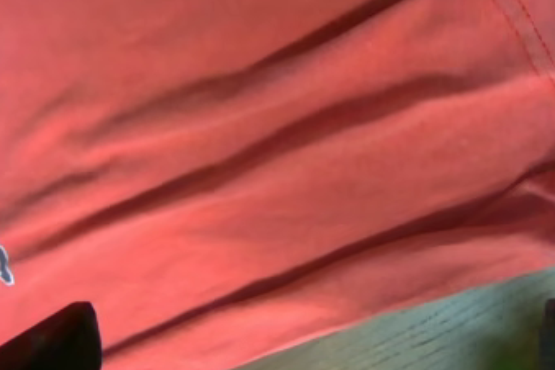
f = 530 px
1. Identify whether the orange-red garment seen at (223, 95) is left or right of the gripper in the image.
Left.
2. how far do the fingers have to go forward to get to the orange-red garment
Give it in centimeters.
15.2 cm.
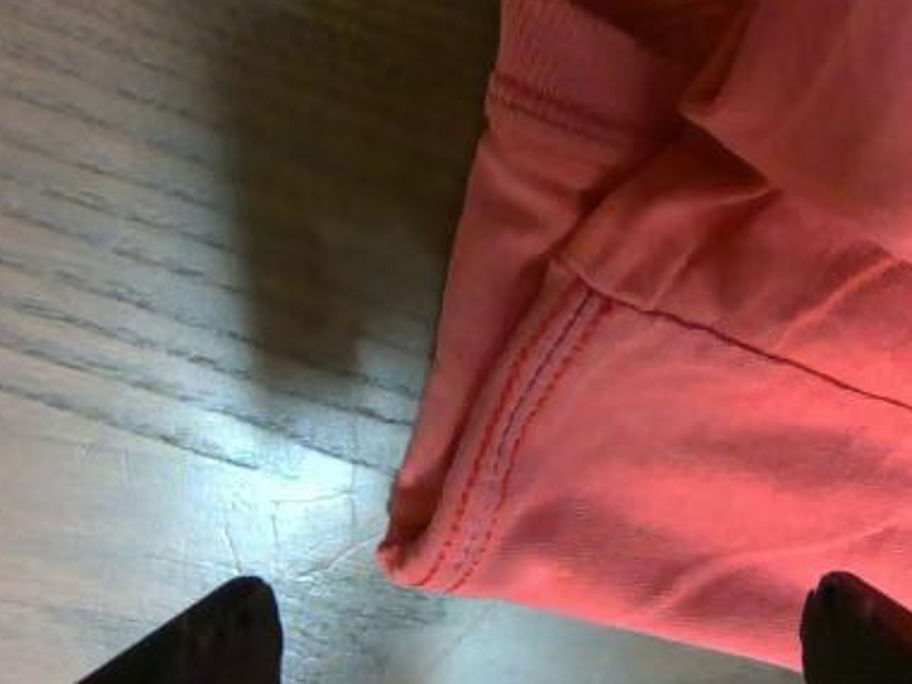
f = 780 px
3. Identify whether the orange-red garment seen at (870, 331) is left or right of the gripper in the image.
Right.
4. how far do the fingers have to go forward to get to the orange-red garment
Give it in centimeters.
5.2 cm.
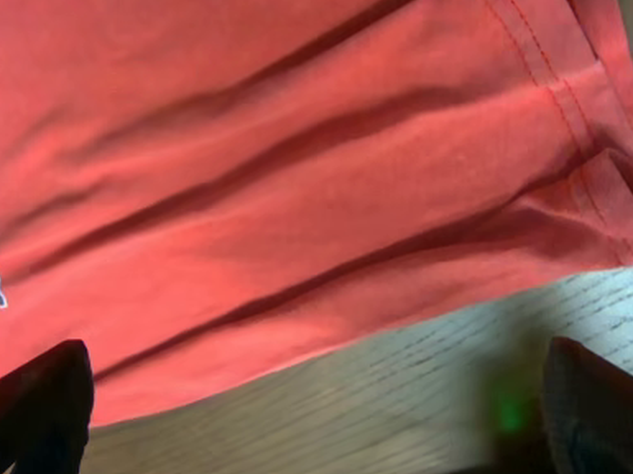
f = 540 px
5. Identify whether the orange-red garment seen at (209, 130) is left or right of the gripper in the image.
Left.
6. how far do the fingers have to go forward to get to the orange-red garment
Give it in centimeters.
15.2 cm.
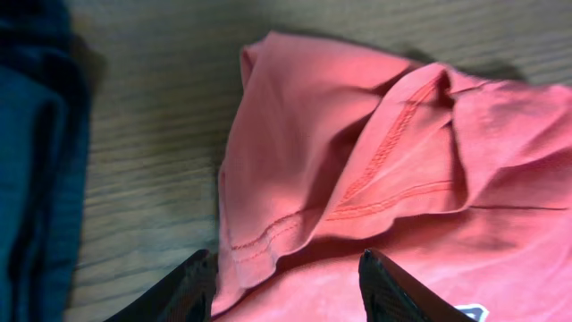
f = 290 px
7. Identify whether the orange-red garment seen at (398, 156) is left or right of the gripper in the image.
Right.
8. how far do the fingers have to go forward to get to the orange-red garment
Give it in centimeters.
5.9 cm.
